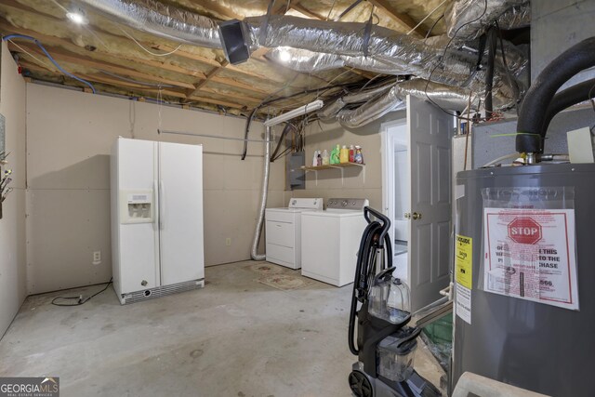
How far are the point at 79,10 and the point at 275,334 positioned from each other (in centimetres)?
286

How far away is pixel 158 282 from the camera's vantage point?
3125 mm

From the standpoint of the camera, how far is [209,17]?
2250 mm

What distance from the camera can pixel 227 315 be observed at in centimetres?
265

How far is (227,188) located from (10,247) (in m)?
2.57

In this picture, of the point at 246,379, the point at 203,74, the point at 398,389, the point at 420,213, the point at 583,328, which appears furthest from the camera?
the point at 203,74

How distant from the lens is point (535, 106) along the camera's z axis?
2.71 ft

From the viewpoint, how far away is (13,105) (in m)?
2.65

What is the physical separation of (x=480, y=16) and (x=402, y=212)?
497 cm

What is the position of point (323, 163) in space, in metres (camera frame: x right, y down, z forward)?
(0.40, -0.55, 4.42)

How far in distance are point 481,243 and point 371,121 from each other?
126 inches

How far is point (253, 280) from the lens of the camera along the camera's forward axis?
12.1 feet

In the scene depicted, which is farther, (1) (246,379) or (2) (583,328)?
(1) (246,379)

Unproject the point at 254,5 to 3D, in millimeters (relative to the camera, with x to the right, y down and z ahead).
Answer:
(-329, -1473, 2145)

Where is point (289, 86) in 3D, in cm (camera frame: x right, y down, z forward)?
(-10, -144, 360)

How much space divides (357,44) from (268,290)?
2.65m

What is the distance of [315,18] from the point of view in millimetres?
2316

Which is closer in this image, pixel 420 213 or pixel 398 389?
pixel 398 389

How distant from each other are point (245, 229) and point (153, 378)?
304 cm

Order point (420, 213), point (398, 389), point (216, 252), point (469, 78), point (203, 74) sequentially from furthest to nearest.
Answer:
point (216, 252) → point (203, 74) → point (420, 213) → point (469, 78) → point (398, 389)

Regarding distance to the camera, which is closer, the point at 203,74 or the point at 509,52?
the point at 509,52

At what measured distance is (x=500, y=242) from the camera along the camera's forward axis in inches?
29.8

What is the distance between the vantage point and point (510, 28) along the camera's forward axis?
1.82 meters
